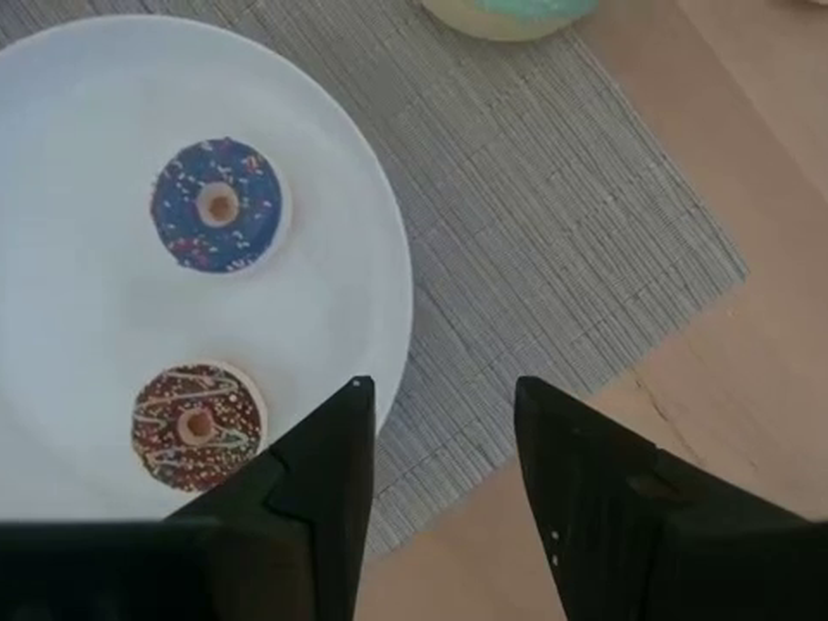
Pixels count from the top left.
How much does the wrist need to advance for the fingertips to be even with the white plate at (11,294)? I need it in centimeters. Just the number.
10.2
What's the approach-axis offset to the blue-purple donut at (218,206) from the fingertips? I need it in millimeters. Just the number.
97
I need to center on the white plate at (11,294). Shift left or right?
left
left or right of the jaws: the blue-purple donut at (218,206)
left
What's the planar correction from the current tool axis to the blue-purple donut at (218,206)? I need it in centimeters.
left by 7.5; up by 2.2
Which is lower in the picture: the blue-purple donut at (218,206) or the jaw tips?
the jaw tips
